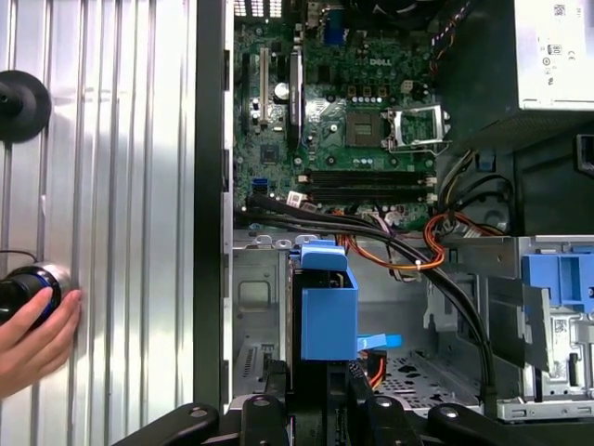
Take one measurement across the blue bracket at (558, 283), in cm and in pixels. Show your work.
Actual size ≈ 3.9 cm
Endpoints: (558, 255), (558, 306)
Size in the image = 306 − 255 = 51 px
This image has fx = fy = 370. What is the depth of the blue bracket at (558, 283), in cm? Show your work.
Depth = focal length × actual size / size in the image = 370 × 3.9 / 51 = 28.3 cm
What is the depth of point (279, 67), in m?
0.427
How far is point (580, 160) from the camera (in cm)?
30.3
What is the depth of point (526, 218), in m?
0.431
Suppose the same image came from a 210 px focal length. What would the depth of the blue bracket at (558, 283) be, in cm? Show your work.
Depth = focal length × actual size / size in the image = 210 × 3.9 / 51 = 16.1 cm
